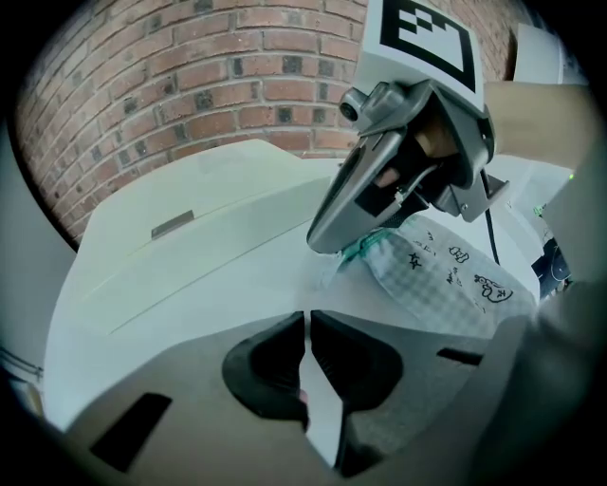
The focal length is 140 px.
- distance camera the spot at pixel column 232, row 238
- 12.8 cm.
- distance camera the spot at pixel column 254, row 271
- 13.7 cm.
- distance camera the spot at pixel column 307, row 164
- 16.9 cm.
- distance camera the spot at pixel column 395, row 191
- 7.3 cm.
